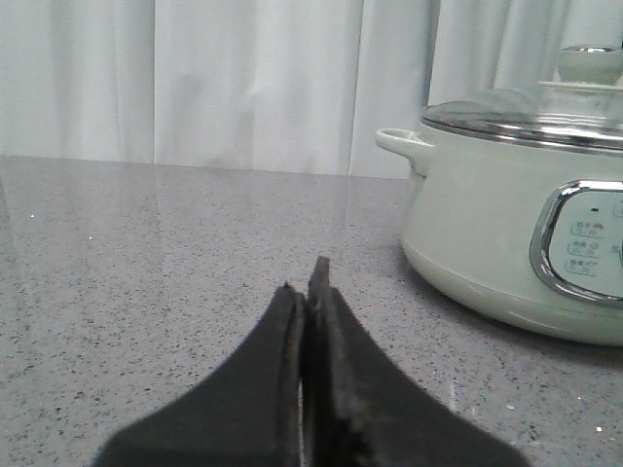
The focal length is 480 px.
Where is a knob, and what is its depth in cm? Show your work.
Location: (589, 63)
Edges: (589, 82), (592, 47)
Apparent span = √((592 - 589)² + (82 - 47)²) = 35 px
True span ≈ 2.4 cm
Distance from the camera = focal length × true span / apparent span = 480 × 2.4 / 35 = 32.9 cm
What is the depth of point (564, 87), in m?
0.351
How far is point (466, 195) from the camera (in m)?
0.323
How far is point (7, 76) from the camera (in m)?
0.731
